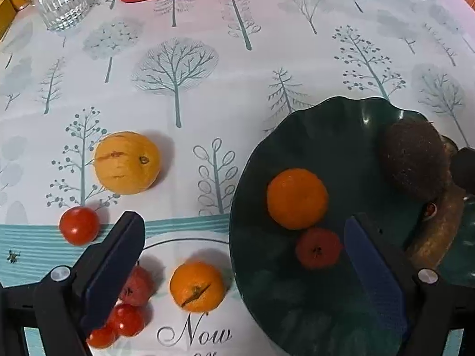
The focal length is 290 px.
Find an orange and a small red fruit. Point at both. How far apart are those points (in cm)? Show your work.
Orange: at (295, 195), depth ≈ 19.8 cm
Small red fruit: at (318, 247), depth ≈ 18.5 cm
Gap in the image plane ≈ 4.0 cm
Depth gap = 19.8 - 18.5 = 1.3 cm
Total distance = √(gap in the image plane² + depth gap²) = √(4.0² + 1.3²) = 4.2 cm
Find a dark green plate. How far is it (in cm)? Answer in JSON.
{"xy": [318, 316], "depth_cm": 17.9}
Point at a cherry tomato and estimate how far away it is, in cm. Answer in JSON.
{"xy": [79, 222], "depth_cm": 19.7}
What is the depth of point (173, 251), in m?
0.214
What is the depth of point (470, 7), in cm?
41.6
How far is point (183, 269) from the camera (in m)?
0.182
